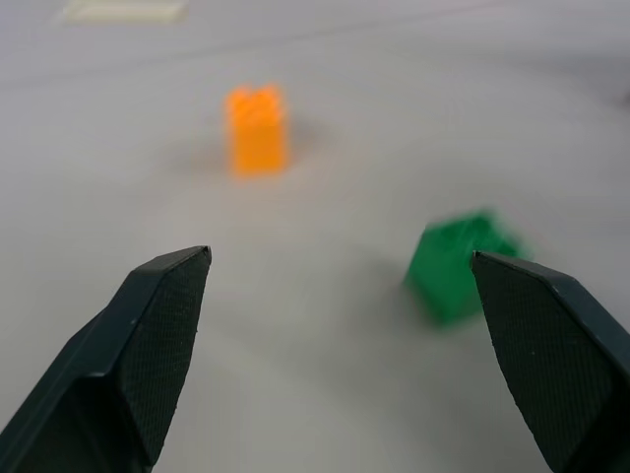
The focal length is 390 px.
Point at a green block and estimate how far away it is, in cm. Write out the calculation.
Pixel: (443, 248)
Edge pixels: (421, 299), (499, 226)
Span in pixels = sqrt((499 - 421)^2 + (299 - 226)^2) = 107 px
True span: about 4.1 cm
Depth = focal length * true span / span in pixels = 390 * 4.1 / 107 = 14.9 cm
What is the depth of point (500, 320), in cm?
8.7
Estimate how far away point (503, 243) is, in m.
0.14
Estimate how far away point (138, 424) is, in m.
0.06
